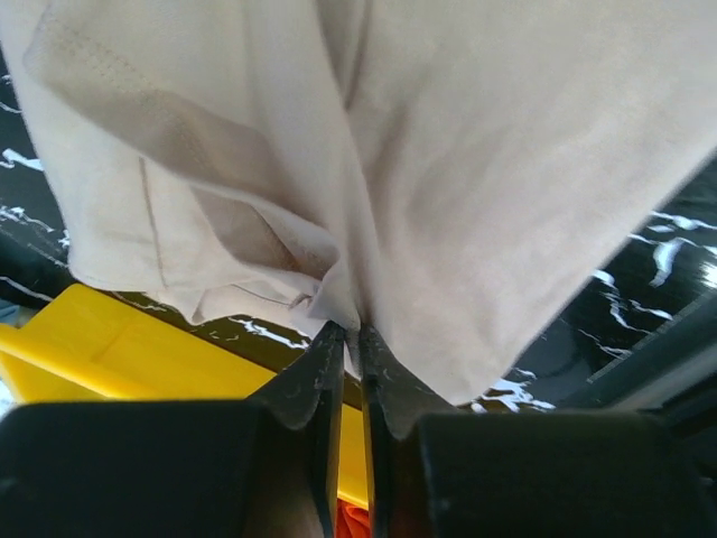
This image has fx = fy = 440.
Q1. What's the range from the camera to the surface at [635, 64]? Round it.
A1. That's 12 cm.

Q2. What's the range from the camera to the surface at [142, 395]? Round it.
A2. That's 25 cm.

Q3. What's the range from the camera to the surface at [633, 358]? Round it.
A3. That's 20 cm.

